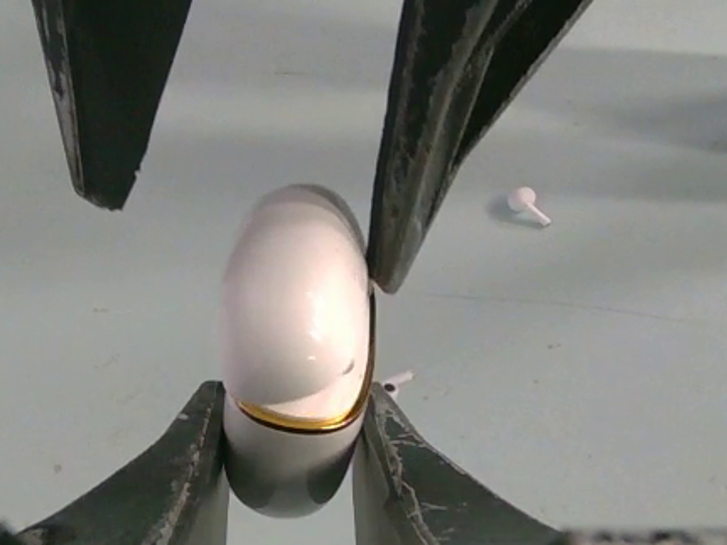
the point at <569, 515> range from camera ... 15.0 inches
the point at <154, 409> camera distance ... 16.3 inches
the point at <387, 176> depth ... 4.6 inches
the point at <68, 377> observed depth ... 16.8 inches
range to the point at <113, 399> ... 16.5 inches
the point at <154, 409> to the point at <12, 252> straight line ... 6.5 inches
